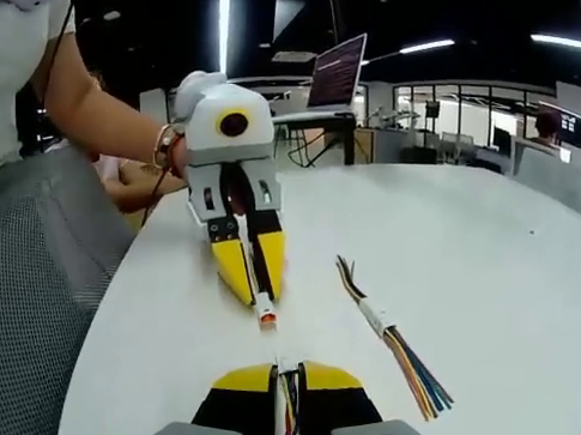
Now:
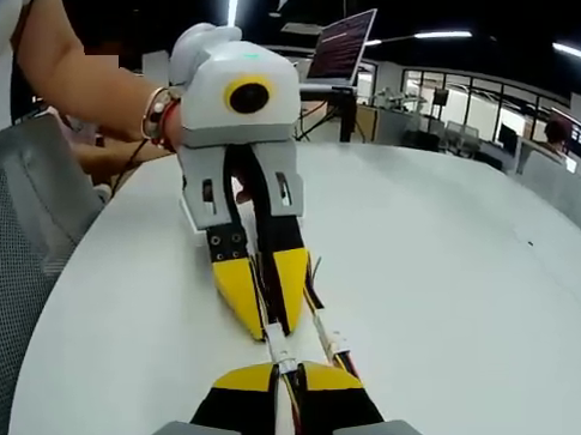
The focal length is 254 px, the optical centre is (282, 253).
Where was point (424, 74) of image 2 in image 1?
[414, 89]
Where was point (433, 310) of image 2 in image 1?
[455, 293]
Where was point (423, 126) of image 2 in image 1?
[419, 141]
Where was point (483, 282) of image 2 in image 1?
[493, 268]
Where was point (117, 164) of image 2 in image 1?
[141, 197]
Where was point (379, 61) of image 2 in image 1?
[369, 82]
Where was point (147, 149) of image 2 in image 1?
[166, 181]
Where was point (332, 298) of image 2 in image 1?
[371, 292]
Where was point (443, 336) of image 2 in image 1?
[467, 311]
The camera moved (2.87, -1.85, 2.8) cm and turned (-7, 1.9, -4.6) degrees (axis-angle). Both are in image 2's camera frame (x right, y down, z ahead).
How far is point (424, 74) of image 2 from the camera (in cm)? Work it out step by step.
Same point in image 1: (414, 89)
Lens distortion: too large to triangulate
Depth ≈ 432.2 cm
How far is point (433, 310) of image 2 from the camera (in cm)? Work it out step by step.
Same point in image 1: (455, 293)
Lens distortion: too large to triangulate
Depth ≈ 16.0 cm
